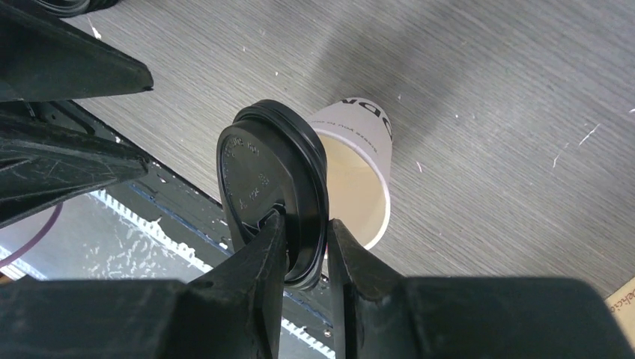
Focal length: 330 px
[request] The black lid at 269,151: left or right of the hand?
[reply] Left
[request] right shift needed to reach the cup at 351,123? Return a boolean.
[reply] True
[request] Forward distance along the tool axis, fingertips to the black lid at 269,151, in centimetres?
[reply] 1.2 centimetres
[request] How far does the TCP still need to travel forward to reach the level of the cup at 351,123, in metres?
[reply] 0.066 metres
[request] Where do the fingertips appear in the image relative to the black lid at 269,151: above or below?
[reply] Below
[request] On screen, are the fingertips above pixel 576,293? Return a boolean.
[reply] True
